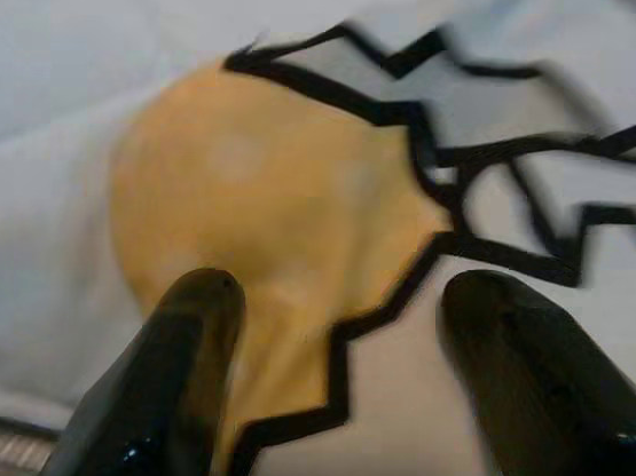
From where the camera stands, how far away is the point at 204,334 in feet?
0.246

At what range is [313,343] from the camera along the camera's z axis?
101mm

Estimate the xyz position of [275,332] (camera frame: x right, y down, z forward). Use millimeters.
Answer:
(-9, 20, 100)

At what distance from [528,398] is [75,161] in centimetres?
10.9

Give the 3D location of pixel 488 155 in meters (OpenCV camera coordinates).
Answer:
(0.045, -0.022, 0.123)

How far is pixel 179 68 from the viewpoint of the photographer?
0.125 metres

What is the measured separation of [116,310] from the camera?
0.106 m

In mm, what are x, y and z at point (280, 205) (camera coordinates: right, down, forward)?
(-8, -7, 103)

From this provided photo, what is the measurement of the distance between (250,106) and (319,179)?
0.98 inches

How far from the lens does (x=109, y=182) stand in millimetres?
110

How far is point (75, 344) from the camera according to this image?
104 millimetres

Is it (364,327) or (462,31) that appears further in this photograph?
(462,31)

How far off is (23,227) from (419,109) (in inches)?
3.98

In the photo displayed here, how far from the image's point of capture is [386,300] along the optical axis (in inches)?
4.33

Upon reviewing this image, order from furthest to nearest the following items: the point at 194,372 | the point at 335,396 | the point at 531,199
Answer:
the point at 531,199, the point at 335,396, the point at 194,372

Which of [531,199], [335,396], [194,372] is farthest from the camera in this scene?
[531,199]

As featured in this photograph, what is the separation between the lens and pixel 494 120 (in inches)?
4.98

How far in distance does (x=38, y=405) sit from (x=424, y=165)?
0.108m

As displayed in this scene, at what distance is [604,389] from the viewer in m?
0.063

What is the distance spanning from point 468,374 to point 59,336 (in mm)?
90

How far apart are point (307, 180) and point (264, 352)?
0.128 feet

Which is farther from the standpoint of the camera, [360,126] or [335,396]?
[360,126]

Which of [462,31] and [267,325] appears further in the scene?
[462,31]
